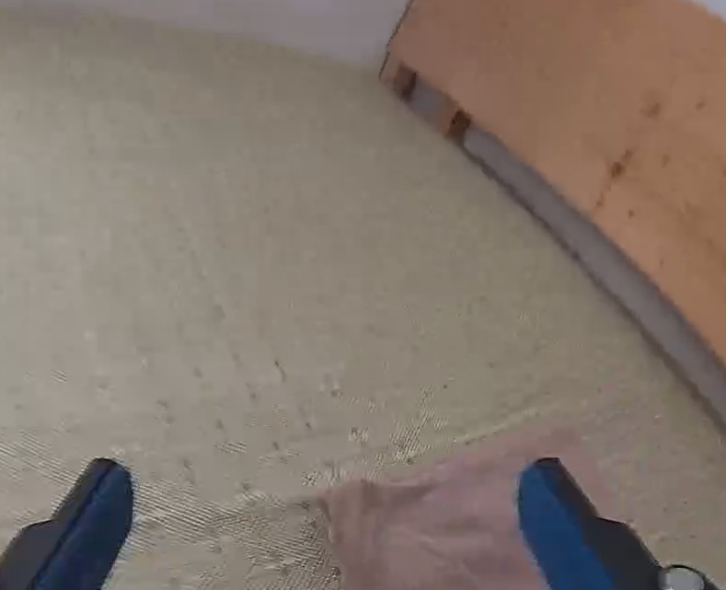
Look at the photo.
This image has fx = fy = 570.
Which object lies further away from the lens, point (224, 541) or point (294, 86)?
point (294, 86)
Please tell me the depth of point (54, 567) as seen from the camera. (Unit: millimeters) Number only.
72
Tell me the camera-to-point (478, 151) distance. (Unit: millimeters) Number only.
1050
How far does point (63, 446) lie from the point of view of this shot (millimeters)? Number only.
290
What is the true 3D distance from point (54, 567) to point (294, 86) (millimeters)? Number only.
966
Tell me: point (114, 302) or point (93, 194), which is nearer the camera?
point (114, 302)
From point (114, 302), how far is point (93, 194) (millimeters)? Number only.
147
